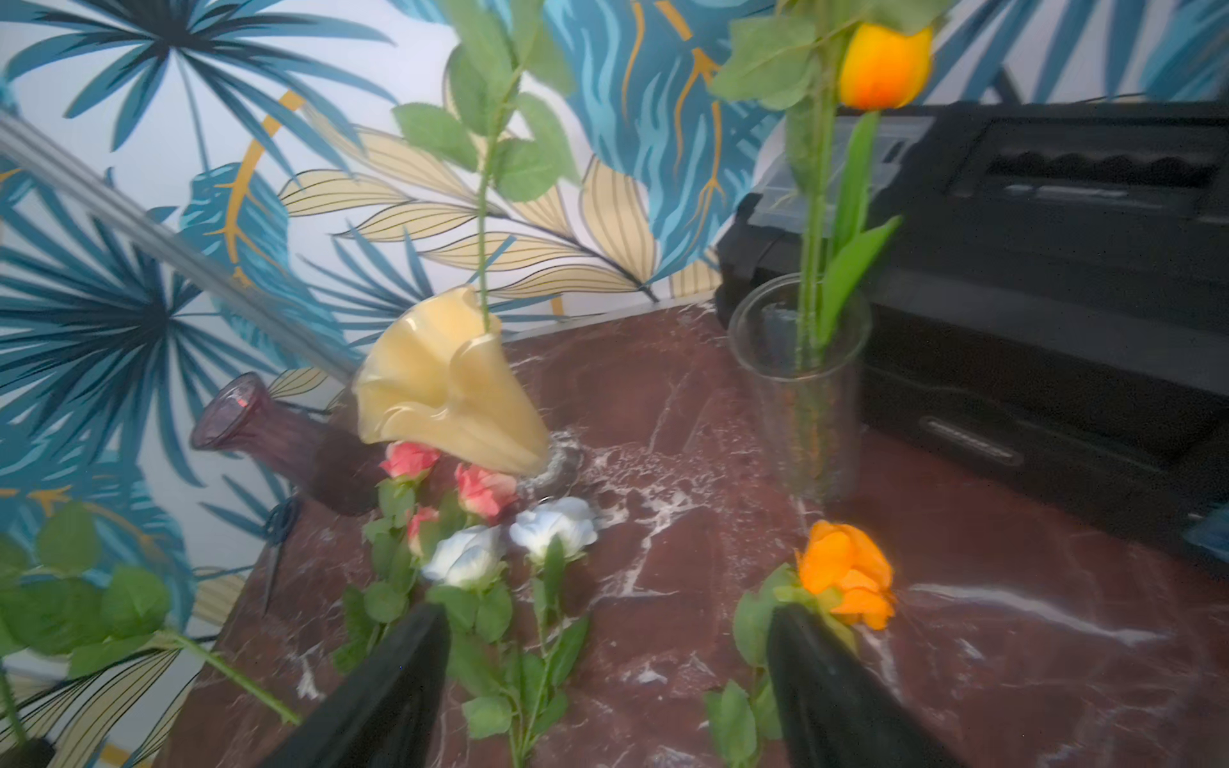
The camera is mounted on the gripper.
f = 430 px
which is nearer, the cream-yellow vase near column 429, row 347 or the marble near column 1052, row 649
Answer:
marble
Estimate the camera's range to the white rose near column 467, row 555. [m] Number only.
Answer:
0.449
